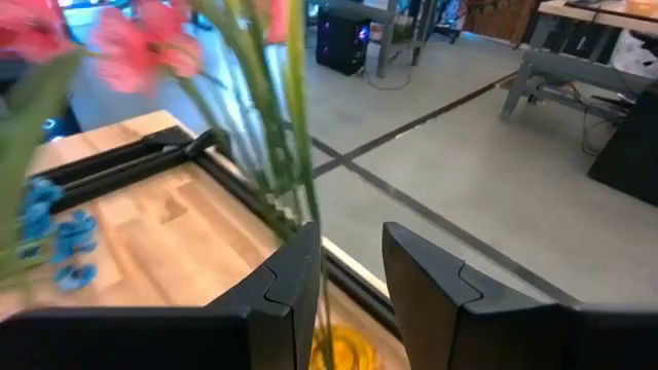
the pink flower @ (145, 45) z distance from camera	115 mm
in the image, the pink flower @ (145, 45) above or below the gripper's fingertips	above
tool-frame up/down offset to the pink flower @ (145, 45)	59 mm up
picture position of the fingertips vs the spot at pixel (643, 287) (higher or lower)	higher
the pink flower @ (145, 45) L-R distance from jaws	74 mm to the left
